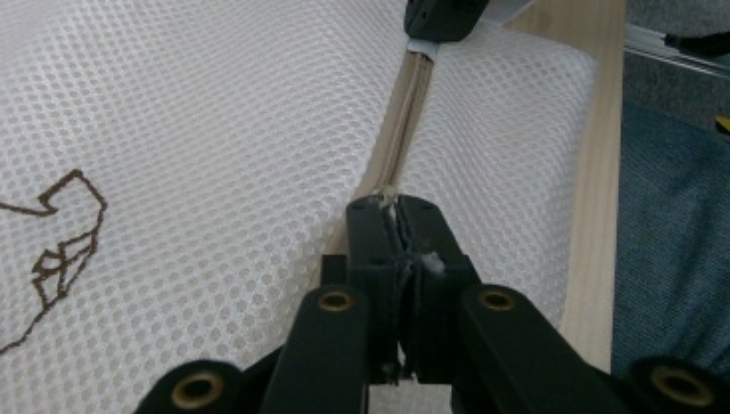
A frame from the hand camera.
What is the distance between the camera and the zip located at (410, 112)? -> From the viewpoint of this photo, the zip located at (410, 112) is 0.163 m away.
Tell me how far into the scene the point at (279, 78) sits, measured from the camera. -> The point at (279, 78) appears at a camera distance of 0.166 m.
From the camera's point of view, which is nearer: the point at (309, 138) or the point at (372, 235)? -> For the point at (309, 138) versus the point at (372, 235), closer to the camera is the point at (372, 235).
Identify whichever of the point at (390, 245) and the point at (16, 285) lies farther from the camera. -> Ranking the point at (390, 245) and the point at (16, 285) by depth, the farther comes out as the point at (16, 285).
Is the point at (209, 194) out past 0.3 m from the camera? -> no
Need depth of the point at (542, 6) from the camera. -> Looking through the camera, the point at (542, 6) is about 0.204 m away.
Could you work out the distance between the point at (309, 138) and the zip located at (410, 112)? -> In the real scene, the point at (309, 138) and the zip located at (410, 112) are separated by 0.040 m, point to point.
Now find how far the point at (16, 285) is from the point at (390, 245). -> A straight line from the point at (390, 245) to the point at (16, 285) would be 0.119 m long.
